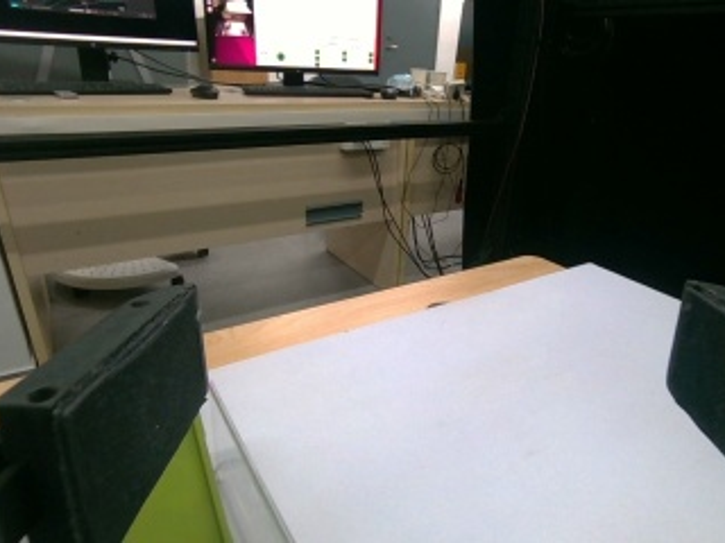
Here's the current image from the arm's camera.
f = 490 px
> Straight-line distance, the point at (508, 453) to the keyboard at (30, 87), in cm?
150.3 cm.
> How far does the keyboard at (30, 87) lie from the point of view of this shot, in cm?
131.7 cm.
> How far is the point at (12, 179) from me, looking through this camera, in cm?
119.4 cm.
